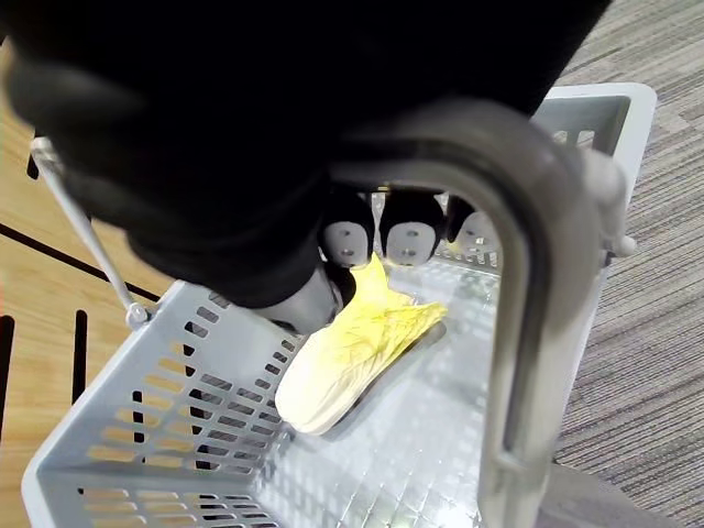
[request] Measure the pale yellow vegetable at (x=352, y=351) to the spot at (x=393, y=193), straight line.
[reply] Around 26 centimeters
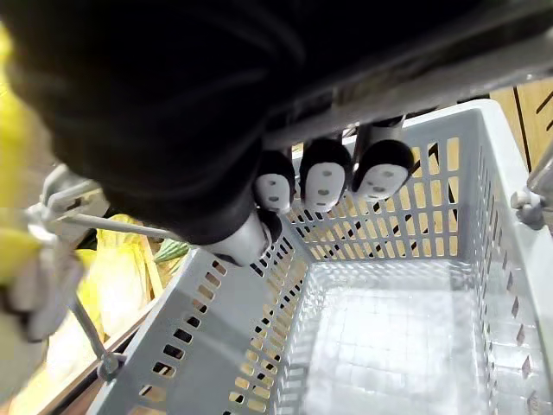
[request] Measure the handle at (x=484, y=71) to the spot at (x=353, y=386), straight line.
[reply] Around 34 centimeters
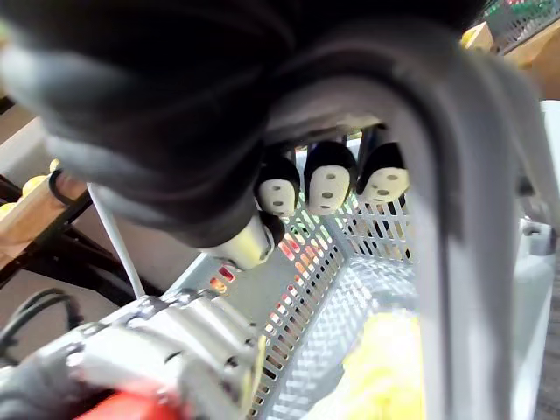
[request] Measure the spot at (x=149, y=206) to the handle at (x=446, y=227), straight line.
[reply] Around 7 centimeters
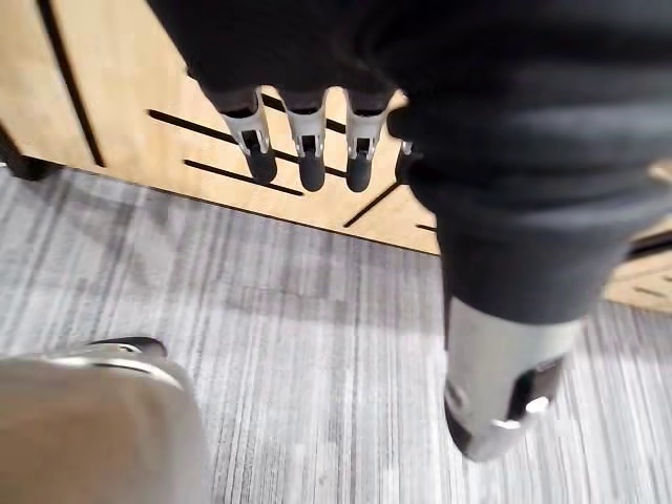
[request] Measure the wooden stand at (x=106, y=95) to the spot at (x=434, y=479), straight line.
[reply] Around 87 centimeters
